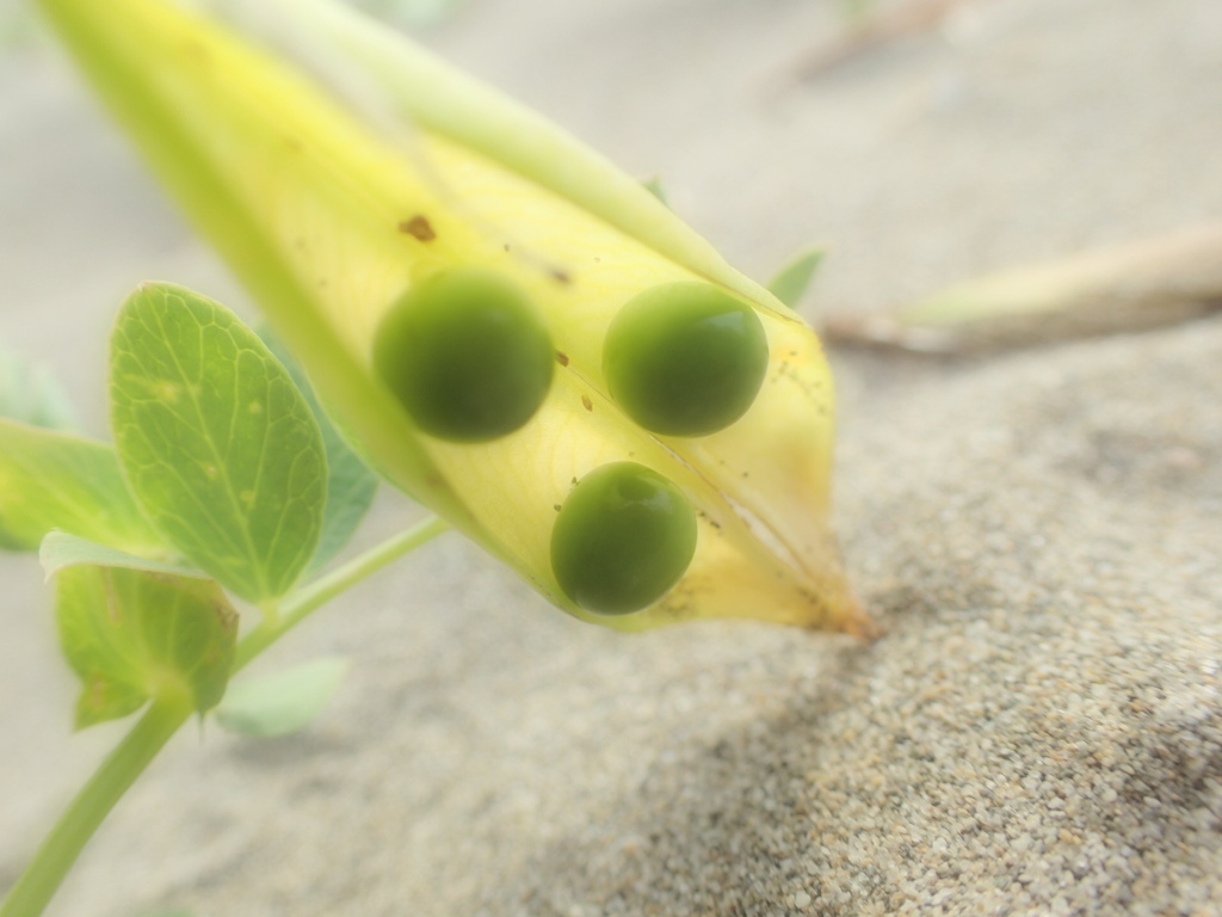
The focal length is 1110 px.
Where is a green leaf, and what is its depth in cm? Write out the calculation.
Location: (215, 441)
Opposite edges: (144, 287), (287, 590)
Size in pixels = sqrt((287 - 144)**2 + (590 - 287)**2) = 335 px
Actual size ~ 1.2 cm
Distance = focal length * actual size / size in pixels = 1110 * 1.2 / 335 = 4.0 cm
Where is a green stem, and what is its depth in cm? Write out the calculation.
Location: (334, 590)
Opposite edges: (0, 916), (433, 516)
Size in pixels = sqrt((433 - 0)**2 + (916 - 516)**2) = 589 px
Actual size ~ 2.4 cm
Distance = focal length * actual size / size in pixels = 1110 * 2.4 / 589 = 4.5 cm
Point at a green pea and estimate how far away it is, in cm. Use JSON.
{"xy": [466, 355], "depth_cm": 3.3}
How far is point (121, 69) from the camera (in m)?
0.029
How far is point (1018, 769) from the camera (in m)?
0.039
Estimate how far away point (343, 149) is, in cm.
3.3
